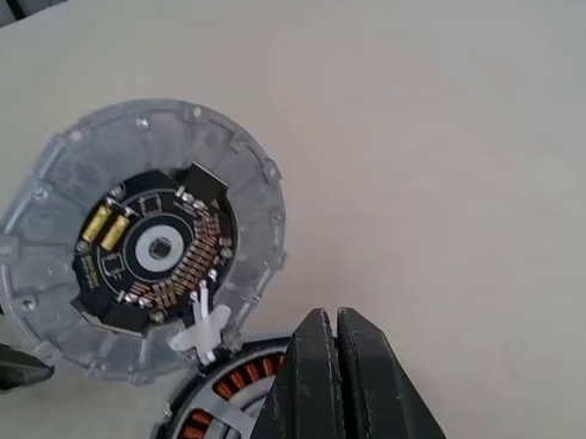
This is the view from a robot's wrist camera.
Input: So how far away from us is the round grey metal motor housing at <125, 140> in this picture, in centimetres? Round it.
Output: 13cm
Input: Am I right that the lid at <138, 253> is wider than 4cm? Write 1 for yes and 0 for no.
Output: 1
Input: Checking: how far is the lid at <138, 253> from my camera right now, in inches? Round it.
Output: 6in
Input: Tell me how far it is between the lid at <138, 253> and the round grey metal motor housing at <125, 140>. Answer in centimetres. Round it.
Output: 3cm
